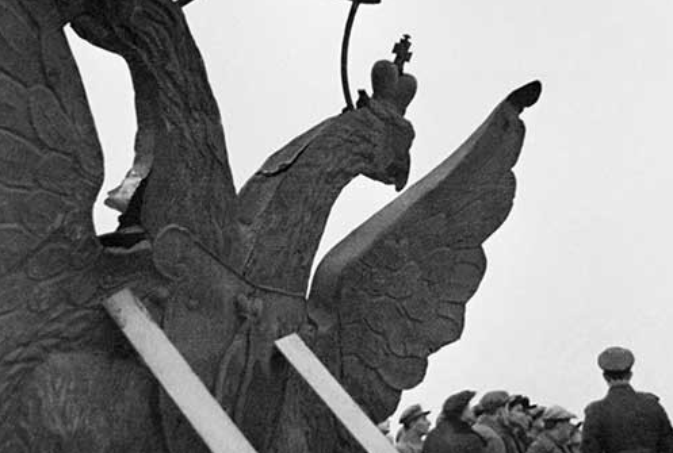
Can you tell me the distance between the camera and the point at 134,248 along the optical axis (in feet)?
15.5

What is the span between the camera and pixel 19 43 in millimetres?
4432

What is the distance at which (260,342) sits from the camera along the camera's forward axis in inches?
201

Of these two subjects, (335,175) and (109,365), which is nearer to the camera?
(109,365)

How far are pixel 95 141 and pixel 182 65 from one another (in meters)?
0.44

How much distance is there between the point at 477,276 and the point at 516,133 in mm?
568

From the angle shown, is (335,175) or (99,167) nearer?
(99,167)

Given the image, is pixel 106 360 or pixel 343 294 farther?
pixel 343 294

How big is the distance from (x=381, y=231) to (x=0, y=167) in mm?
1870

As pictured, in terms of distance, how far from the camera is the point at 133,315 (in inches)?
182

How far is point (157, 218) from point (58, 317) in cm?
47

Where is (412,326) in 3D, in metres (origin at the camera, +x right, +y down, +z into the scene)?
(0.27, 0.36, 6.05)

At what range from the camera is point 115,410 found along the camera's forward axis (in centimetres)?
460

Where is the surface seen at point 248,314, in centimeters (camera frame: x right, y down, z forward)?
(-27, 27, 506)

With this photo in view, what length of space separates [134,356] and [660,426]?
3.23m

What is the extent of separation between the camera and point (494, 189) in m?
6.32

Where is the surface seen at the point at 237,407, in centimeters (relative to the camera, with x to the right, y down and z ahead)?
(-29, 54, 497)

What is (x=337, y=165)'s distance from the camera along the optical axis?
18.3 ft

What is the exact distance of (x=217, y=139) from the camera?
198 inches

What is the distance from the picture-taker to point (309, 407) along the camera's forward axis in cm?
541

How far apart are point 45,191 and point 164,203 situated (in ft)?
1.53
